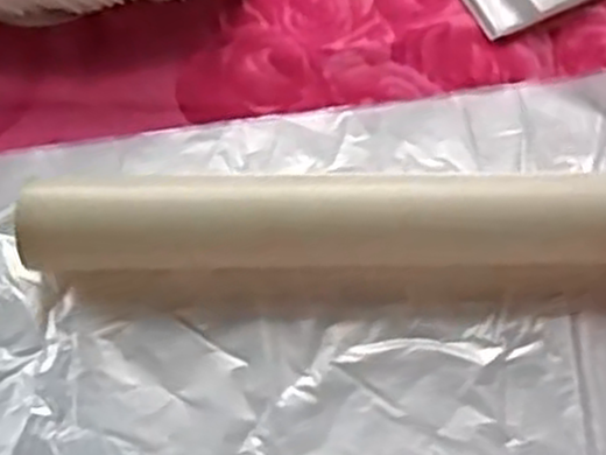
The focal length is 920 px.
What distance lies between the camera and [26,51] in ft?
1.48

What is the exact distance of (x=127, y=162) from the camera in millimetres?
412

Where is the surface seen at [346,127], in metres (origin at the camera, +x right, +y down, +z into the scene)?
(0.020, -0.046, 0.425)

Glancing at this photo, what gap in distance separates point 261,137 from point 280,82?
1.21 inches

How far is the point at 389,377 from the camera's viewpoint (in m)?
0.38

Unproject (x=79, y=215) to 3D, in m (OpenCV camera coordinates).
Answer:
(-0.088, -0.005, 0.373)

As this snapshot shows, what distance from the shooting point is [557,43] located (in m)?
0.44

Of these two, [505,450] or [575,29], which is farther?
[575,29]

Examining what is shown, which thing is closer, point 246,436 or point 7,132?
point 246,436

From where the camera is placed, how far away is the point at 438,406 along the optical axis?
1.240ft

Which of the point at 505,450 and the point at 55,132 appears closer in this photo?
the point at 505,450

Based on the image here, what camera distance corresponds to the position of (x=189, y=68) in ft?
1.43

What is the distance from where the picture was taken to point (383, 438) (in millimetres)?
374

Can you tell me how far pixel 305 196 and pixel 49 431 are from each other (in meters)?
0.14

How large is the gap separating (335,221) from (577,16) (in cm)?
17.4

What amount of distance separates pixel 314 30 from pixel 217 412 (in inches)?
7.36

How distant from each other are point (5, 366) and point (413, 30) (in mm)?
238

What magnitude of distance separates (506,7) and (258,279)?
7.21 inches

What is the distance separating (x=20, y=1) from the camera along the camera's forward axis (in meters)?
0.45

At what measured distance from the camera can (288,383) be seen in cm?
38.4

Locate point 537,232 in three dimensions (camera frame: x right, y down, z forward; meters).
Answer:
(0.097, 0.002, 0.374)
